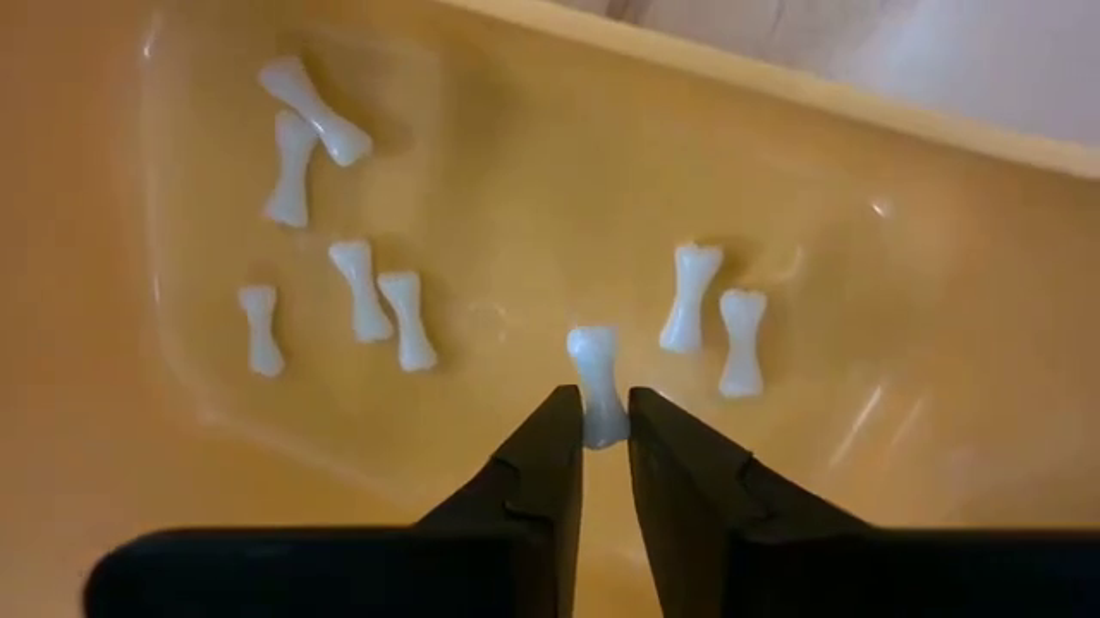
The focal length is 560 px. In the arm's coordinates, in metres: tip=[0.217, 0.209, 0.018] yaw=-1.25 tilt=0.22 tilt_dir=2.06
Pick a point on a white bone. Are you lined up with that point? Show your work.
White bone: pixel (597, 412)
Spot straight below the gripper: (619, 361)
Gap right in the image ~ -0.001 m
Gap up in the image ~ 0.004 m
Image right, in the arm's axes = (cos(yaw), sin(yaw)) = (cos(-1.25), sin(-1.25)) = (0.315, -0.949)
Image up, in the arm's axes = (-sin(yaw), cos(yaw)) = (0.949, 0.315)
Move = gap right * image right + gap up * image up = -0.001 * (0.315, -0.949) + 0.004 * (0.949, 0.315) = (0.003, 0.002) m
Goal = tip + move = (0.217, 0.209) + (0.003, 0.002) = (0.220, 0.211) m
Length of the move = sqrt(0.003**2 + 0.002**2) = 0.004 m
Lined up (within 0.02 m)? 0.004 < 0.02, so yes
